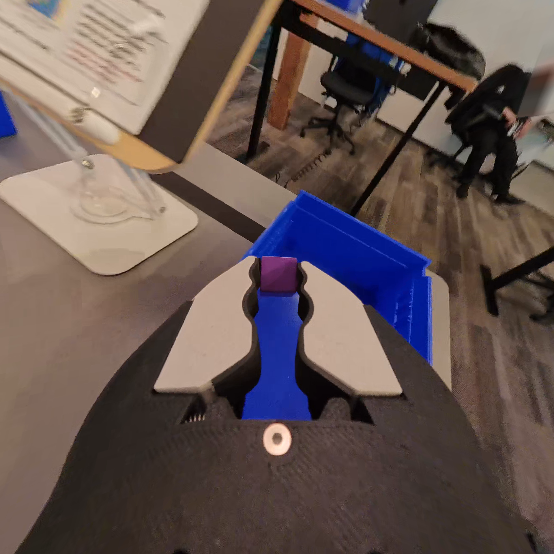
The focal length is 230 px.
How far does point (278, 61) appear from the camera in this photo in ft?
10.64

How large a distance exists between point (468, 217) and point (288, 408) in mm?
3312

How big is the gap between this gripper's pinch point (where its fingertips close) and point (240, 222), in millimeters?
289

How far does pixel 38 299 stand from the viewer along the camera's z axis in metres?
0.26

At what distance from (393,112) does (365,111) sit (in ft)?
4.63

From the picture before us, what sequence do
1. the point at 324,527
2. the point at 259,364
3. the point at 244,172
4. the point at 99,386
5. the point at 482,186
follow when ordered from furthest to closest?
the point at 482,186 > the point at 244,172 > the point at 99,386 > the point at 259,364 > the point at 324,527

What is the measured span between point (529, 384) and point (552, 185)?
12.180 ft

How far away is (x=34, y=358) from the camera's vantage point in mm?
227

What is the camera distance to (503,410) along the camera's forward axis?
51.42 inches

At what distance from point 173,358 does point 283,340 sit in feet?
0.81

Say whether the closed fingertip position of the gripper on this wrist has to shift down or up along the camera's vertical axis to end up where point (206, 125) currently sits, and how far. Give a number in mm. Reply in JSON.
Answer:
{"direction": "up", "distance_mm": 112}

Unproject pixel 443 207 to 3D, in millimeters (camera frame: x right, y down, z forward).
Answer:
(1878, -781, 2616)

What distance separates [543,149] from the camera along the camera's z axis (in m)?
3.06

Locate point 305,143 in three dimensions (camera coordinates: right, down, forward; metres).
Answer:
(0.315, -1.447, 2.526)

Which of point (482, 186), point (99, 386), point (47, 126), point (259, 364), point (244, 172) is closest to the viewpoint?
point (259, 364)

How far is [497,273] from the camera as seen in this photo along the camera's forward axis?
2138mm

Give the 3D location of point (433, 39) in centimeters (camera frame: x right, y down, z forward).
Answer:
(69.0, -104.4, 102.4)

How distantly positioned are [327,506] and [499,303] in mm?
2574

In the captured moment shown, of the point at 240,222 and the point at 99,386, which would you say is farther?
the point at 240,222

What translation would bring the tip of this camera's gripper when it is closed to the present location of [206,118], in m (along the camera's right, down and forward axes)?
(-0.056, -0.116, 0.037)

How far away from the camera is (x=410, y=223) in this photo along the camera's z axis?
2209mm

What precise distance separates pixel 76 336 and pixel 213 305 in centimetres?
24.8

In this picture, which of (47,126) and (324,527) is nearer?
(324,527)

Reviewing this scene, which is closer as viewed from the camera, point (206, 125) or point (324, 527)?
point (324, 527)

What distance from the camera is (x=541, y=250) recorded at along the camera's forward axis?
2.71m

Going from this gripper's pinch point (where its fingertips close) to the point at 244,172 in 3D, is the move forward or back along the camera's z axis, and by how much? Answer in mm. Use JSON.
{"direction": "forward", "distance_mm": 359}

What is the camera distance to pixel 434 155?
11.429 ft
